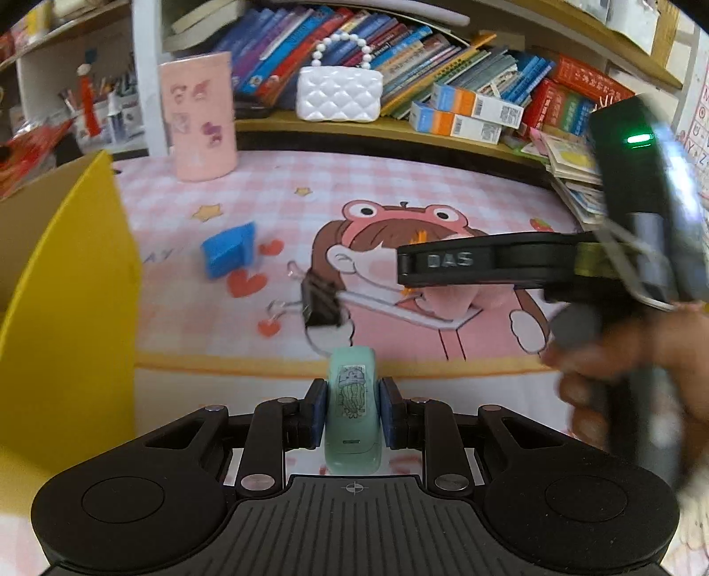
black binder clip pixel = x=321, y=301
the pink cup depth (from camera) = 30.1 cm
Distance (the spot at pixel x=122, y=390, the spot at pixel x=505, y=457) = 19.7 cm
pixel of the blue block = x=228, y=251
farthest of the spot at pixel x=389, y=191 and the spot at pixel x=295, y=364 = the spot at pixel x=389, y=191
